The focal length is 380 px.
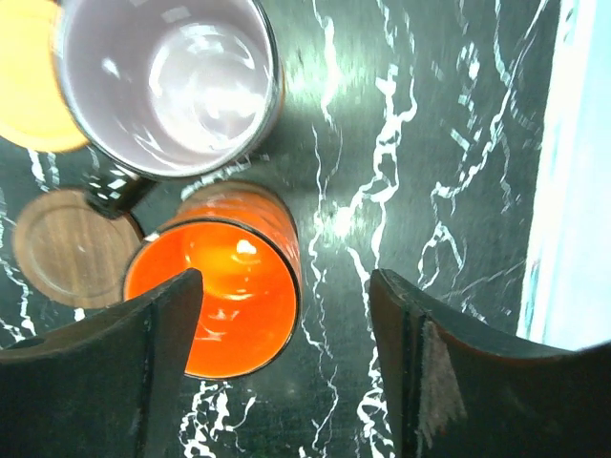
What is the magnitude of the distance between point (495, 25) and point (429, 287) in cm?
18.3

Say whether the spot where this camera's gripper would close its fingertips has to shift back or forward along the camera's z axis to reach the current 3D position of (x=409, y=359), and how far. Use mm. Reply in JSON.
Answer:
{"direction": "back", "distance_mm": 48}

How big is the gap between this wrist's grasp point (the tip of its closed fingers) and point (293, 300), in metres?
0.040

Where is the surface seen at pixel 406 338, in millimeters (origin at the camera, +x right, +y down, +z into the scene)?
(28, 29, 104)

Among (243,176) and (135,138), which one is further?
(243,176)

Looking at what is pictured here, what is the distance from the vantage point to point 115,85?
0.179m

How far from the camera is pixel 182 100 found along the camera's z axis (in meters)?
0.236

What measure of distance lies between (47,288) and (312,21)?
25.8 cm

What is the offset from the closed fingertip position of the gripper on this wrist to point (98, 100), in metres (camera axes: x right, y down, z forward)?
(-0.083, -0.075, 0.014)

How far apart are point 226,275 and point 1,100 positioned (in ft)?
0.579

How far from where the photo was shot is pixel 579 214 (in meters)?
0.276

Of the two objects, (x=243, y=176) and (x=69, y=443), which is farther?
(x=243, y=176)

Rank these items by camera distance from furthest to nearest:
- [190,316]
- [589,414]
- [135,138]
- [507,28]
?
[507,28] → [135,138] → [190,316] → [589,414]

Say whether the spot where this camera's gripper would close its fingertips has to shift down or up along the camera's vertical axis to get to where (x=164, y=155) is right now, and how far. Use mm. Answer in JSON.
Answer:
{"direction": "up", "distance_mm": 56}

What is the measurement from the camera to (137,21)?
178 mm

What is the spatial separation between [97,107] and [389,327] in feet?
0.495

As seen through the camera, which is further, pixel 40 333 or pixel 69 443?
pixel 40 333

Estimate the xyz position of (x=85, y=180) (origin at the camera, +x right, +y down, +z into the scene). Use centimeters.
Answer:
(-15.0, -3.5, 25.2)

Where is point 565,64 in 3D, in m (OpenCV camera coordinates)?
(0.170, -0.110, 0.243)

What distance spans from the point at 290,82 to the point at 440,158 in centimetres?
11.4

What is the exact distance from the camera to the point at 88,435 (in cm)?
7.0

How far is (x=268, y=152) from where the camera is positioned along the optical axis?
0.827 feet

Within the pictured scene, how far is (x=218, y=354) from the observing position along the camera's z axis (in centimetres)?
20.2

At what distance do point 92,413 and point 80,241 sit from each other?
224 mm

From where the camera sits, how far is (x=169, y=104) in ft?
0.768

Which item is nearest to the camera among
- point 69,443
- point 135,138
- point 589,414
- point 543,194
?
point 589,414

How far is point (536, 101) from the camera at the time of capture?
0.249 m
